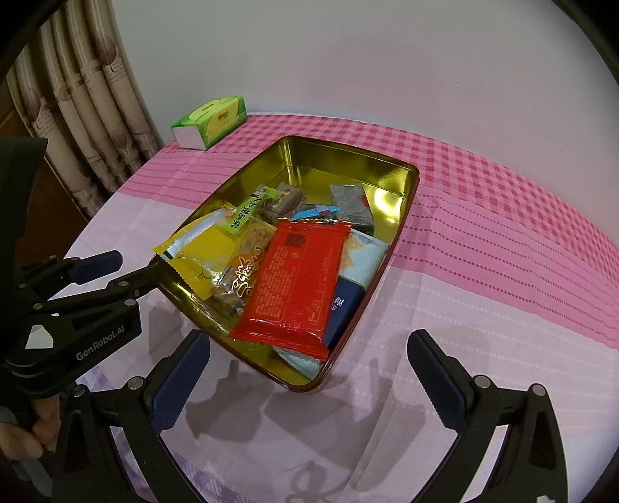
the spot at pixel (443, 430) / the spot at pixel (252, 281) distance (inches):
7.4
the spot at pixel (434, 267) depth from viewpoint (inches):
8.0
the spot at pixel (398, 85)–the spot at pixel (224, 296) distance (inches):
15.8
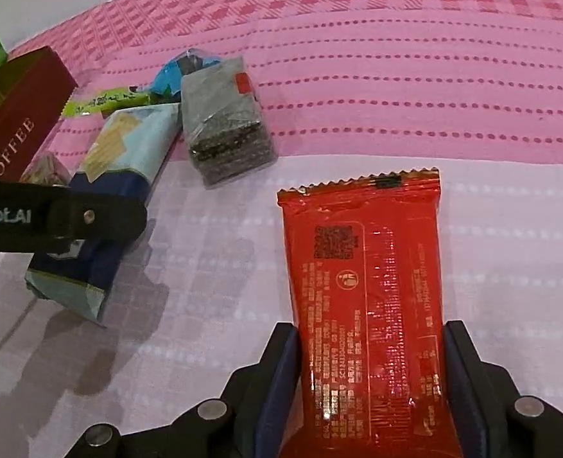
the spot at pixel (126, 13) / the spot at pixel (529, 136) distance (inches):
16.7
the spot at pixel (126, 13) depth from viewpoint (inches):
14.8
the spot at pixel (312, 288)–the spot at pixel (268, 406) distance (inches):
1.8
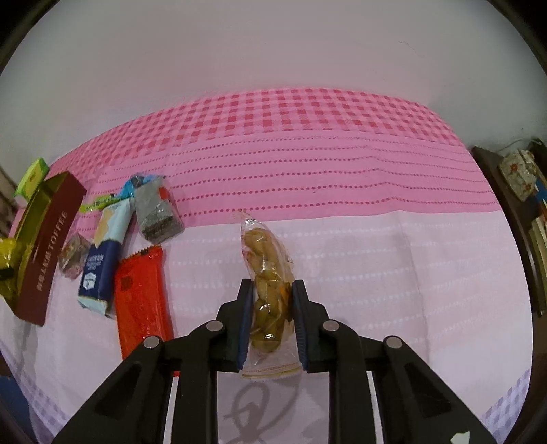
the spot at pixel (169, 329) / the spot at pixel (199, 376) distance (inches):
4.1
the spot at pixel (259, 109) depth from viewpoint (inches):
10.9
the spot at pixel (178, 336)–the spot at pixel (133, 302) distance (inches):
1.9
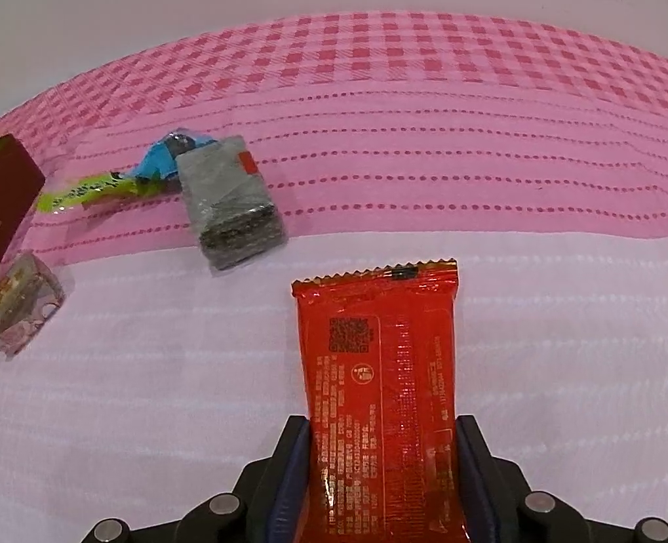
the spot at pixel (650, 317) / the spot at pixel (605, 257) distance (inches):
1.4
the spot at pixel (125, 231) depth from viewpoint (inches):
7.9
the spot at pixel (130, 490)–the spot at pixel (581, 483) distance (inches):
6.7
